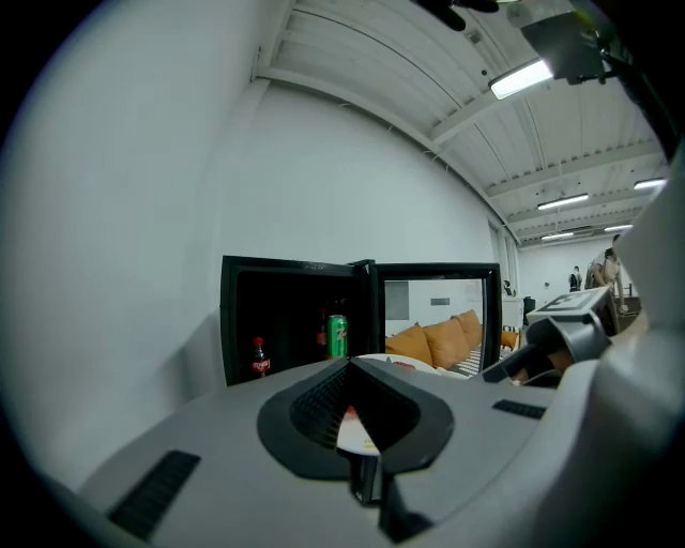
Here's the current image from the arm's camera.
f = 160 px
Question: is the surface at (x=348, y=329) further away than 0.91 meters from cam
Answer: No

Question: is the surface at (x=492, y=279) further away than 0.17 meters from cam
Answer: Yes

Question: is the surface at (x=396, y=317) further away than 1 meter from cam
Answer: No

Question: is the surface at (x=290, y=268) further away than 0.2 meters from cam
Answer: Yes

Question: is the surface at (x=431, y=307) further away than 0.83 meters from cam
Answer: No

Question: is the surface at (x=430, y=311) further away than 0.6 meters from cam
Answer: No

